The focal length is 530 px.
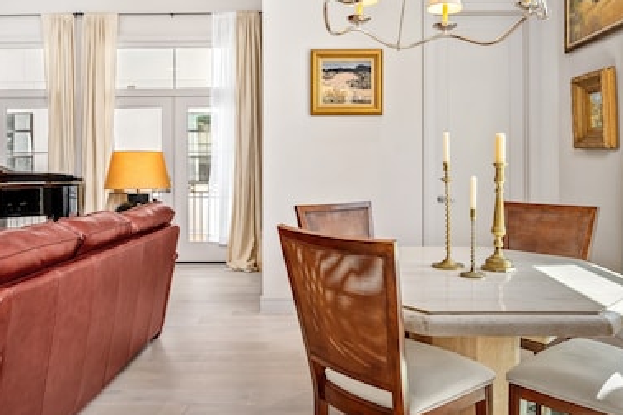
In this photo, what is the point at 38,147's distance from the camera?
20.1ft

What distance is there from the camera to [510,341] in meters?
2.07

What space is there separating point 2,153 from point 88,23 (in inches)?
69.8

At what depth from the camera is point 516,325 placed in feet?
5.02

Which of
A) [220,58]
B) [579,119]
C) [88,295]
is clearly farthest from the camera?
[220,58]

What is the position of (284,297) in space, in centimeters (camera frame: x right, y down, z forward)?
(-21, 70, 424)

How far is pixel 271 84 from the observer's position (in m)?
4.14

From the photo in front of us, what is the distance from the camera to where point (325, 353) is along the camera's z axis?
1.75 metres

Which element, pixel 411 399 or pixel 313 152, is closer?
pixel 411 399

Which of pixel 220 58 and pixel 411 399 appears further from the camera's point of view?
pixel 220 58

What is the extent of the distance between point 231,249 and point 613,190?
154 inches

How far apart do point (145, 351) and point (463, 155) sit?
8.81 feet

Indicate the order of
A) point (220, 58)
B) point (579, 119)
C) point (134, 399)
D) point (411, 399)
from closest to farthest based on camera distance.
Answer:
1. point (411, 399)
2. point (134, 399)
3. point (579, 119)
4. point (220, 58)

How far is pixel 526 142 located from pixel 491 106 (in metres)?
0.39

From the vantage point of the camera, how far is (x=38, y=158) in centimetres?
615

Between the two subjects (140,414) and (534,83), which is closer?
(140,414)

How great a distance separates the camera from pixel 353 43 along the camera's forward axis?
13.4 feet

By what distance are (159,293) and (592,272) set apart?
96.9 inches

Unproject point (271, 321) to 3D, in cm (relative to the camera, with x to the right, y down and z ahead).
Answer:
(-29, 84, 401)

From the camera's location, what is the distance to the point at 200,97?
6.14 meters

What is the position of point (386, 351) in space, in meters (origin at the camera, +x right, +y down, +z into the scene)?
(0.22, 0.41, 1.54)

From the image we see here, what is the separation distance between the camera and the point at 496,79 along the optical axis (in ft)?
13.3

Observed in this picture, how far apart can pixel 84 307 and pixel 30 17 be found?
501 centimetres
